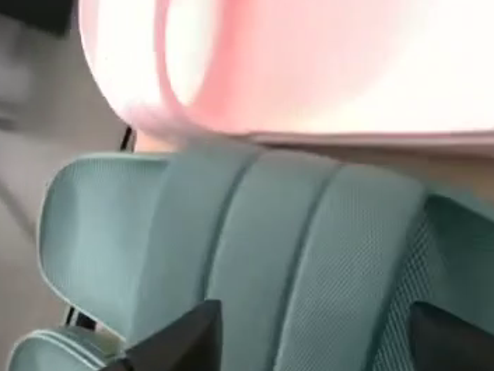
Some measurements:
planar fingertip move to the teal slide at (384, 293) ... right 15mm; up 8mm
